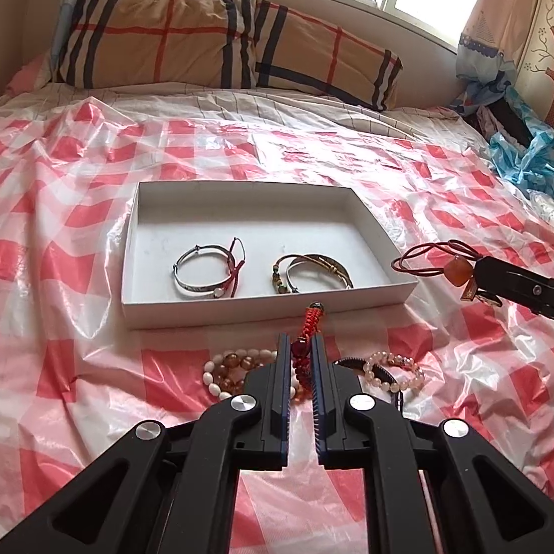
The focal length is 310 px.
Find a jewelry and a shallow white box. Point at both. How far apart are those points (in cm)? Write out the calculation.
Jewelry: pixel (218, 290), depth ≈ 27.4 cm
Shallow white box: pixel (276, 220), depth ≈ 38.3 cm
Gap across the image ≈ 9.2 cm
Depth gap = 38.3 - 27.4 = 10.9 cm
Total distance = sqrt(gap across the image^2 + depth gap^2) = sqrt(9.2^2 + 10.9^2) = 14.3 cm
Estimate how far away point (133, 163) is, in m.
0.44
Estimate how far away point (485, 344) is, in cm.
29.5
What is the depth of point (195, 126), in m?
0.59
